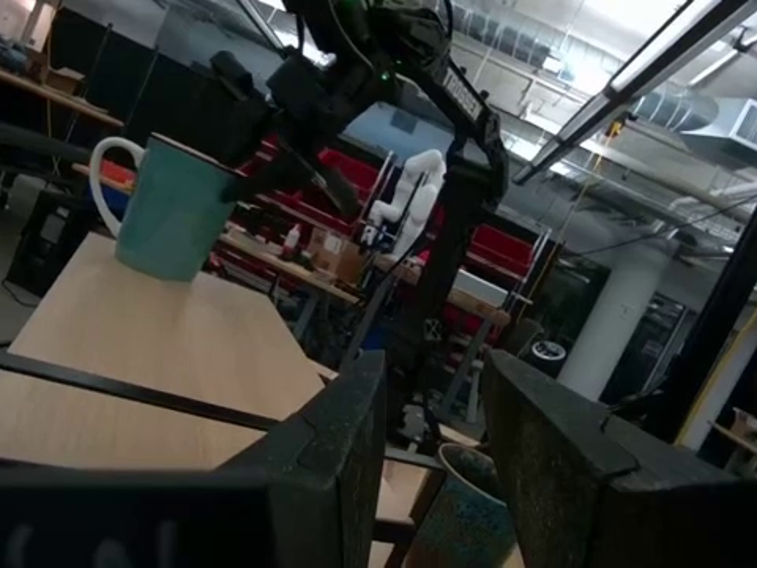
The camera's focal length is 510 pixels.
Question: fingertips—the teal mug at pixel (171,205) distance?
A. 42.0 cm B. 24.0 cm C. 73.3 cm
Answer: A

